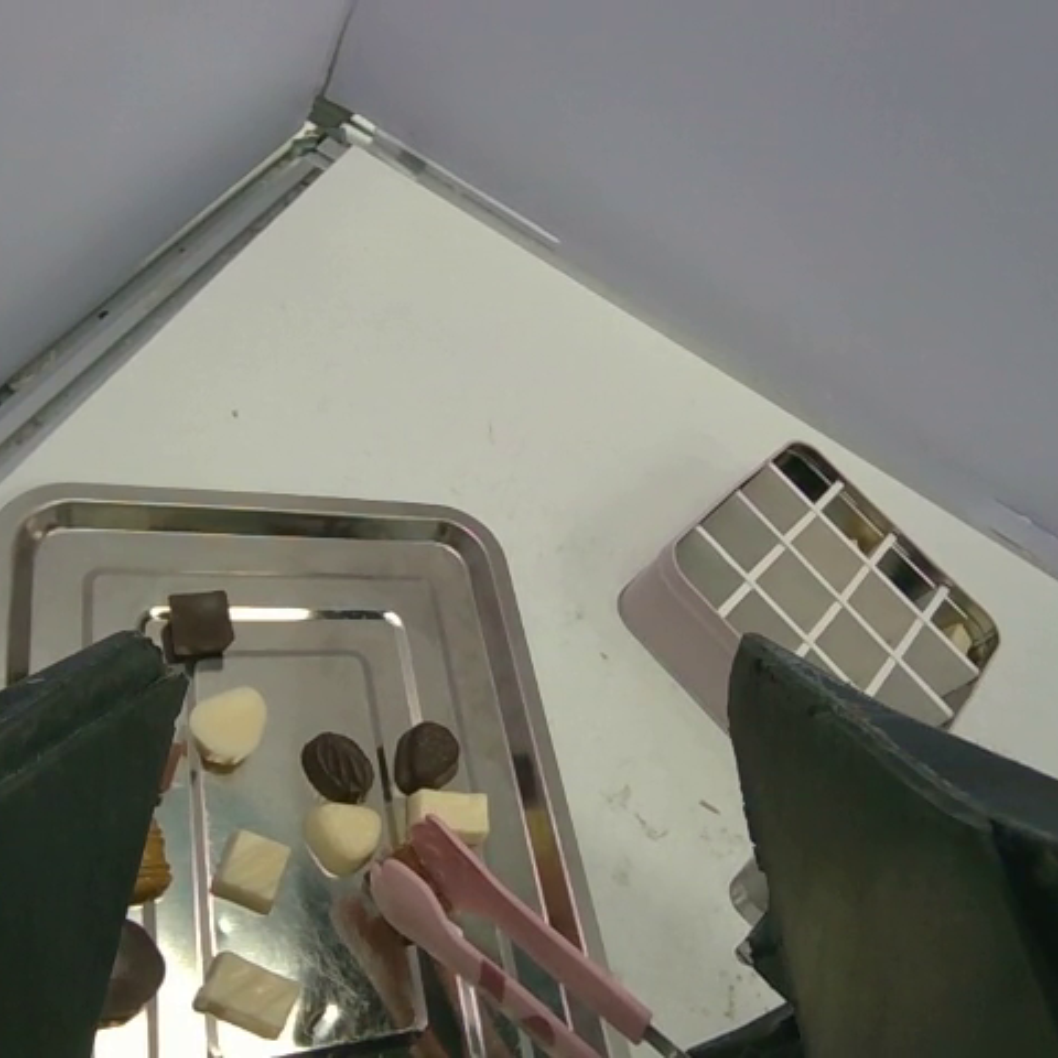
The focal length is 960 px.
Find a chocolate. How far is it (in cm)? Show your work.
Position in the image: (338, 770)
Edges: (310, 741), (364, 795)
Span in pixels = sqrt((364 - 310)**2 + (795 - 741)**2) = 76 px
True span ~ 3.4 cm
Depth = focal length * true span / span in pixels = 960 * 3.4 / 76 = 42.9 cm
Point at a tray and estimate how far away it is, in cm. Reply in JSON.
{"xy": [378, 649], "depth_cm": 48.1}
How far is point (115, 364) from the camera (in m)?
0.523
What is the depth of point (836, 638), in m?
0.541
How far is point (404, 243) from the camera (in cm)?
66.8
